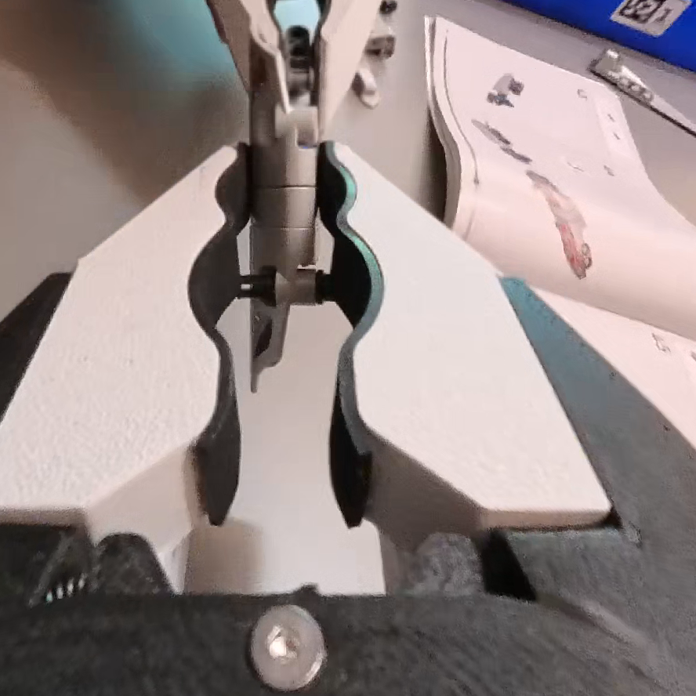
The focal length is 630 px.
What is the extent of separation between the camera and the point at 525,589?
6.7 cm

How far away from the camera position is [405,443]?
0.075m

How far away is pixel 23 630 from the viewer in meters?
0.054

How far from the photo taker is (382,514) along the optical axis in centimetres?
8.0

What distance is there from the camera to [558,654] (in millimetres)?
58

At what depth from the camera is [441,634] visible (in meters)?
0.058

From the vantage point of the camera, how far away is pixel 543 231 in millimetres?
253
